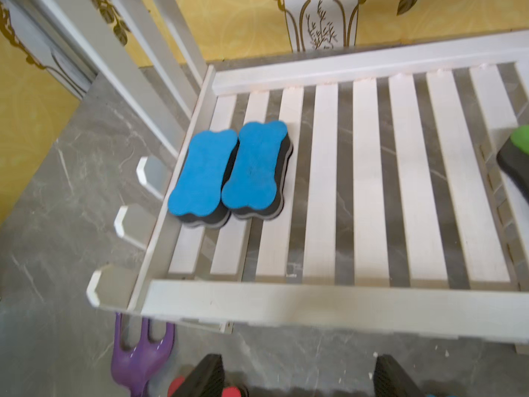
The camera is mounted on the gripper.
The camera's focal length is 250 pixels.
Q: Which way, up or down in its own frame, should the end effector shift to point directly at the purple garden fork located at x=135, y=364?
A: For pointing at the purple garden fork located at x=135, y=364, the required vertical shift in the gripper frame is down.
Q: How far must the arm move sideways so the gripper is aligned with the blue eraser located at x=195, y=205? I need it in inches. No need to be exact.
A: For the blue eraser located at x=195, y=205: 3 in left.
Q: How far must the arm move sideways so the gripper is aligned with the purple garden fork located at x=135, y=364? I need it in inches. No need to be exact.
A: For the purple garden fork located at x=135, y=364: 7 in left.
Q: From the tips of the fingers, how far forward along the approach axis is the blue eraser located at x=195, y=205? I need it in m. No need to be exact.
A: The blue eraser located at x=195, y=205 is 0.09 m ahead.
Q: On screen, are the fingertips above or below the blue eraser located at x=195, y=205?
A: In the photo, the fingertips are below the blue eraser located at x=195, y=205.
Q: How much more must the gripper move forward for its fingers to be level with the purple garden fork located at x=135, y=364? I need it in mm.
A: About 119 mm along the axis.
